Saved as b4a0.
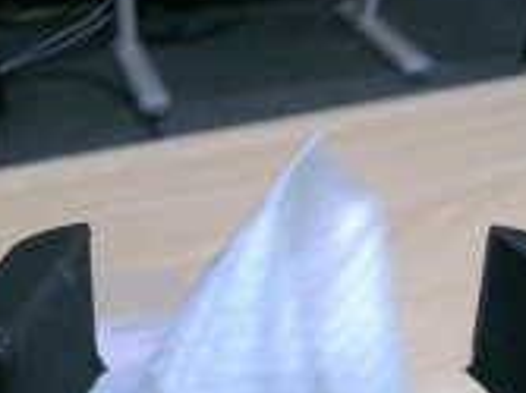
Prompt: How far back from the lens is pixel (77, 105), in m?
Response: 1.74 m

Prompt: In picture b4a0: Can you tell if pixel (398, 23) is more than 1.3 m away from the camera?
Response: Yes

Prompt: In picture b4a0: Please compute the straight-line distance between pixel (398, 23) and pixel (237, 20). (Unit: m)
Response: 0.51 m

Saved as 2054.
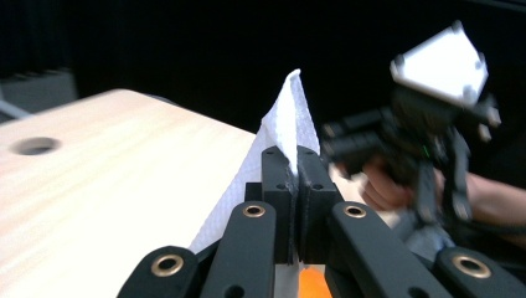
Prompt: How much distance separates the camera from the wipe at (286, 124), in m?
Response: 0.10 m

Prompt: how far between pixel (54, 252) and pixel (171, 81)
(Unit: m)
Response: 1.04 m

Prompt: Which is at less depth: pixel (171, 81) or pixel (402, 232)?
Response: Pixel (402, 232)

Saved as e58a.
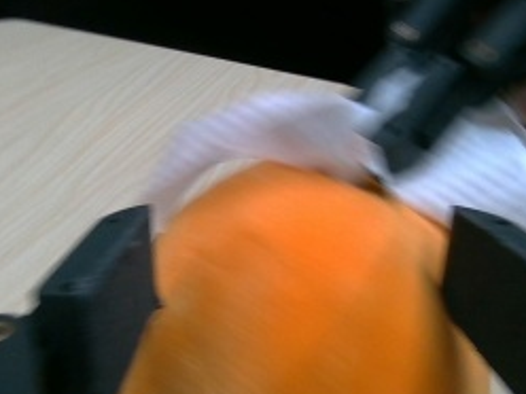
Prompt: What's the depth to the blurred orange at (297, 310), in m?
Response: 0.10 m

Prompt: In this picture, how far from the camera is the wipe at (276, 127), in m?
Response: 0.13 m

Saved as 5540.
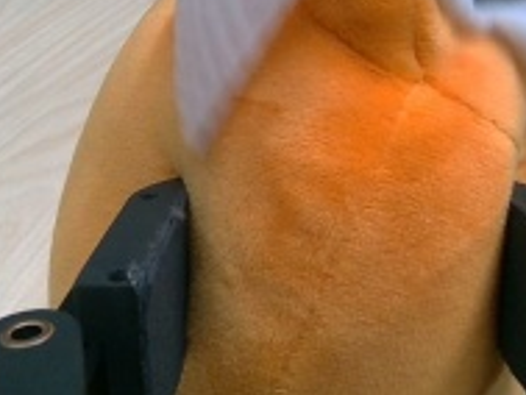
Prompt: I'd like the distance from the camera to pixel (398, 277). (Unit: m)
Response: 0.08 m

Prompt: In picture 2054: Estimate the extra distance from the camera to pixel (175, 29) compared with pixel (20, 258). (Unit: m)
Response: 0.85 m

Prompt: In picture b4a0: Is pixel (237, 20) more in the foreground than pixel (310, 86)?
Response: No

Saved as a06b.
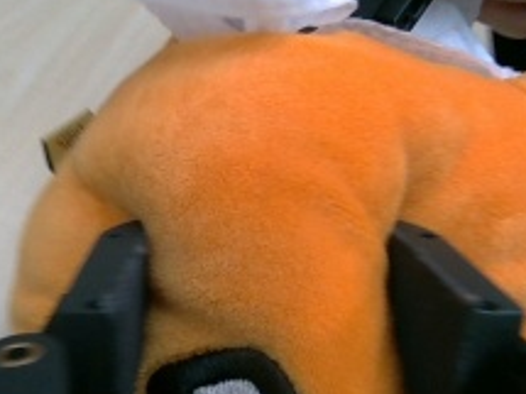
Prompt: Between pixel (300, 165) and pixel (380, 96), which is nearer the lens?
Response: Pixel (300, 165)

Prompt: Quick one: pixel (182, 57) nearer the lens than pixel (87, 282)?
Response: No

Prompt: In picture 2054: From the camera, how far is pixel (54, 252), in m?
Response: 0.26 m

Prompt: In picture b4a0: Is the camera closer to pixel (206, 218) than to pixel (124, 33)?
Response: Yes

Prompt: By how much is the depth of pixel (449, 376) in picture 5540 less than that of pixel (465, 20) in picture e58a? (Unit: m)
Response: 0.07 m

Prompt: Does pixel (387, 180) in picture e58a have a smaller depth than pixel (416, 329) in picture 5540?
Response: No

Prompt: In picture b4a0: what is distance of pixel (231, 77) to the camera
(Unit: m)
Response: 1.88 m

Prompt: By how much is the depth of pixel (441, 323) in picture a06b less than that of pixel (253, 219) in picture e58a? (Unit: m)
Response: 0.04 m

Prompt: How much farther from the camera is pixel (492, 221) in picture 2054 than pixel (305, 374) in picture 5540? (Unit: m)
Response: 0.22 m

